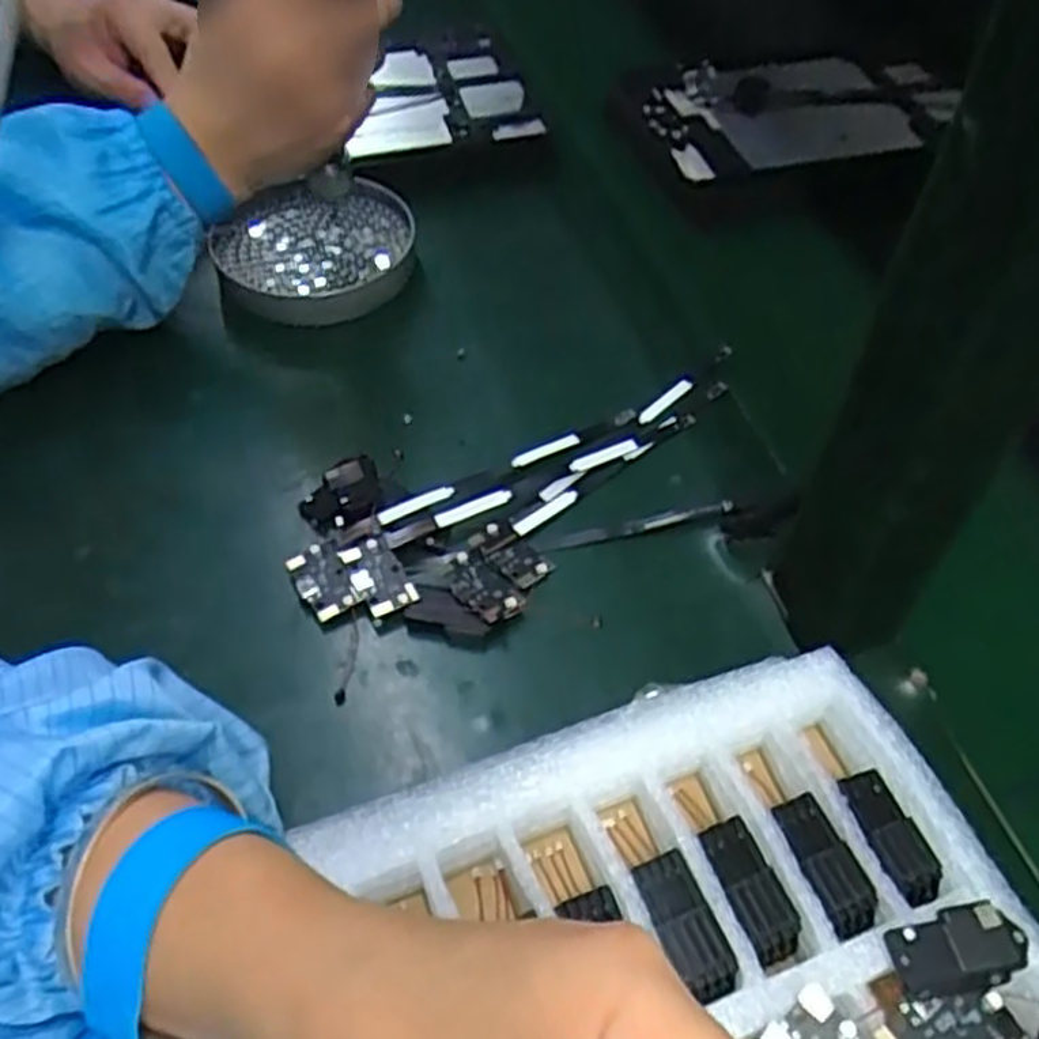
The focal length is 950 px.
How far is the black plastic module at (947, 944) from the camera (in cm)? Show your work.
Edges: (899, 978), (1022, 930)
Real size ≈ 3.8 cm
Size in the image = √((1022 − 899)² + (978 − 930)²) = 132 px
Distance from the camera = focal length × real size ÷ size in the image = 950 × 3.8 ÷ 132 = 27.3 cm
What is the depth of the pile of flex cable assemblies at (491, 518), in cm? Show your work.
Edges: (292, 586), (727, 387)
Real size ≈ 22.2 cm
Size in the image = √((727 − 292)² + (586 − 387)²) = 478 px
Distance from the camera = focal length × real size ÷ size in the image = 950 × 22.2 ÷ 478 = 44.1 cm
